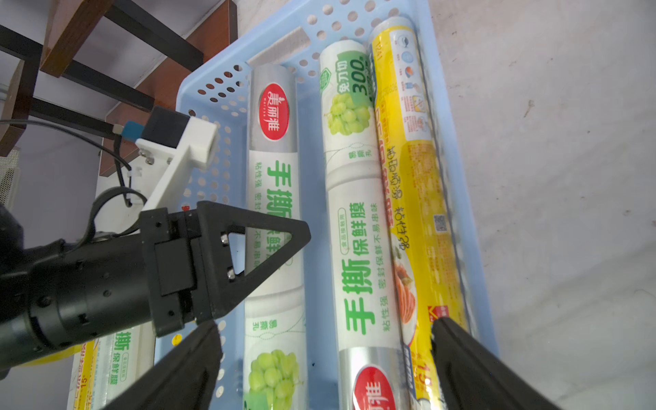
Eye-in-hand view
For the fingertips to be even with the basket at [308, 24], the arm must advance 17 cm.
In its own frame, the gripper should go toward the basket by 1 cm to the left and 13 cm up.
